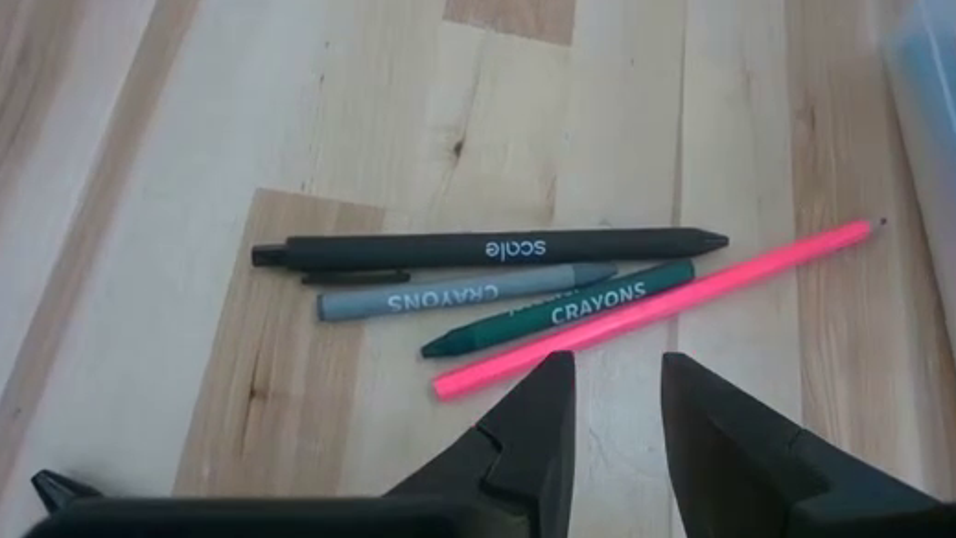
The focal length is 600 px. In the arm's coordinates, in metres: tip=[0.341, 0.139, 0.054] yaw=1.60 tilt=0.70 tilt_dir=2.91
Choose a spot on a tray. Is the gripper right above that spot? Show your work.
Tray: at (929, 157)
Spot straight below the gripper: (545, 410)
Offset right in the image ≈ 0.136 m
Offset up in the image ≈ 0.090 m
Image right, in the arm's axes = (cos(yaw), sin(yaw)) = (cos(1.60), sin(1.60)) = (-0.029, 1.000)
Image up, in the arm's axes = (-sin(yaw), cos(yaw)) = (-1.000, -0.029)
Move = offset right × image right + offset up × image up = 0.136 × (-0.029, 1.000) + 0.090 × (-1.000, -0.029) = (-0.094, 0.133) m
Target = tip + move = (0.341, 0.139) + (-0.094, 0.133) = (0.247, 0.272) m
Distance to move = √((-0.094)² + 0.133²) = 0.163 m
Lined up (within 0.02 m)? 0.163 ≥ 0.02, so no
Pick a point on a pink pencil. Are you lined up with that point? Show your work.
Pink pencil: at (662, 306)
Spot straight below the gripper: (545, 410)
Offset right in the image ≈ 0.036 m
Offset up in the image ≈ 0.033 m
Image right, in the arm's axes = (cos(yaw), sin(yaw)) = (cos(1.60), sin(1.60)) = (-0.029, 1.000)
Image up, in the arm's axes = (-sin(yaw), cos(yaw)) = (-1.000, -0.029)
Move = offset right × image right + offset up × image up = 0.036 × (-0.029, 1.000) + 0.033 × (-1.000, -0.029) = (-0.034, 0.035) m
Target = tip + move = (0.341, 0.139) + (-0.034, 0.035) = (0.307, 0.174) m
Distance to move = √((-0.034)² + 0.035²) = 0.049 m
Lined up (within 0.02 m)? 0.049 ≥ 0.02, so no
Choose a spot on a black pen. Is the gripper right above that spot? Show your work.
Black pen: at (487, 245)
Spot straight below the gripper: (545, 410)
Offset right in the image ≈ -0.021 m
Offset up in the image ≈ 0.047 m
Image right, in the arm's axes = (cos(yaw), sin(yaw)) = (cos(1.60), sin(1.60)) = (-0.029, 1.000)
Image up, in the arm's axes = (-sin(yaw), cos(yaw)) = (-1.000, -0.029)
Move = offset right × image right + offset up × image up = -0.021 × (-0.029, 1.000) + 0.047 × (-1.000, -0.029) = (-0.046, -0.022) m
Target = tip + move = (0.341, 0.139) + (-0.046, -0.022) = (0.295, 0.117) m
Distance to move = √((-0.046)² + (-0.022)²) = 0.051 m
Lined up (within 0.02 m)? 0.051 ≥ 0.02, so no
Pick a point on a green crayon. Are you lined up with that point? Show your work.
Green crayon: at (560, 312)
Spot straight below the gripper: (545, 410)
Offset right in the image ≈ 0.003 m
Offset up in the image ≈ 0.028 m
Image right, in the arm's axes = (cos(yaw), sin(yaw)) = (cos(1.60), sin(1.60)) = (-0.029, 1.000)
Image up, in the arm's axes = (-sin(yaw), cos(yaw)) = (-1.000, -0.029)
Move = offset right × image right + offset up × image up = 0.003 × (-0.029, 1.000) + 0.028 × (-1.000, -0.029) = (-0.028, 0.002) m
Target = tip + move = (0.341, 0.139) + (-0.028, 0.002) = (0.313, 0.141) m
Distance to move = √((-0.028)² + 0.002²) = 0.028 m
Lined up (within 0.02 m)? 0.028 ≥ 0.02, so no
